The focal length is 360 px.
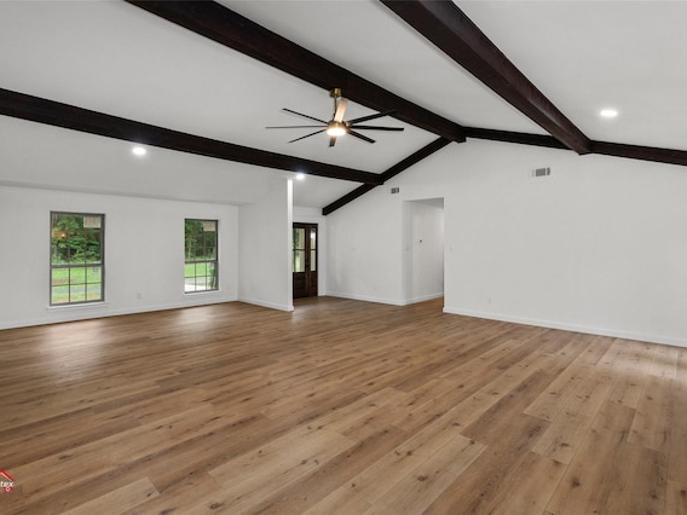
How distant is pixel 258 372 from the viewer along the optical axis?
153 inches

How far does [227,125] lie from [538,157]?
504 centimetres

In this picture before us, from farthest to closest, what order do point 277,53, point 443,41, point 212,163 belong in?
point 212,163
point 277,53
point 443,41

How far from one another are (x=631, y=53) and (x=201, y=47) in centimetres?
360

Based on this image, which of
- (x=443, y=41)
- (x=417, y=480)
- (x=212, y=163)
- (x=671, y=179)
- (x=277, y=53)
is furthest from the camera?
(x=212, y=163)

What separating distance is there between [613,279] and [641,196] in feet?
4.11

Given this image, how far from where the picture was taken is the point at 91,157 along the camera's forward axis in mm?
5434

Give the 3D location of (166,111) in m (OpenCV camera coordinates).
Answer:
(-2.27, -1.86, 4.60)

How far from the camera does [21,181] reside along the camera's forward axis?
18.3 feet

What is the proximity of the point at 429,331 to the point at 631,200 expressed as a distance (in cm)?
349

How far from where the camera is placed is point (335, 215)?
9.62m

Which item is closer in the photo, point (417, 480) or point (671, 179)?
point (417, 480)

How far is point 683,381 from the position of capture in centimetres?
377

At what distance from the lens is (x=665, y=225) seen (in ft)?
16.8

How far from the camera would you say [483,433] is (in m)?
2.67

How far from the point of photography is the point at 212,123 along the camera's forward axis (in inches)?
200

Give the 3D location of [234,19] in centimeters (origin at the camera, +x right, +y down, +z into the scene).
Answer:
(-92, -199, 303)

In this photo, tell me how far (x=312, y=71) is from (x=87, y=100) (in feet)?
8.77

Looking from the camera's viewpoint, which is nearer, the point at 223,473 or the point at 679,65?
the point at 223,473

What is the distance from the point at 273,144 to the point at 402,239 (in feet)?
11.8

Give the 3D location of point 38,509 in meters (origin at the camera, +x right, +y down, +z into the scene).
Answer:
(-1.57, 1.30, 1.84)

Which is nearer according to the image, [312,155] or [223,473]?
[223,473]

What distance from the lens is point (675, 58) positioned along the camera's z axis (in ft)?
8.75
